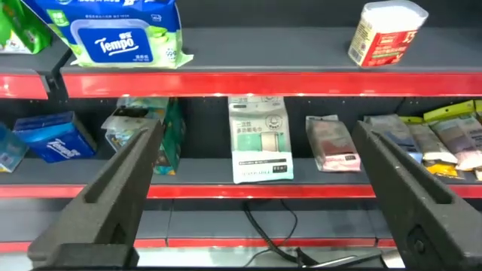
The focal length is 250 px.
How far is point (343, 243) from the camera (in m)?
1.03
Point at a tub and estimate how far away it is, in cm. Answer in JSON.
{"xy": [385, 31], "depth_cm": 35.1}
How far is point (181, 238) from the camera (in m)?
1.02
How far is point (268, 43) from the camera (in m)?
0.45
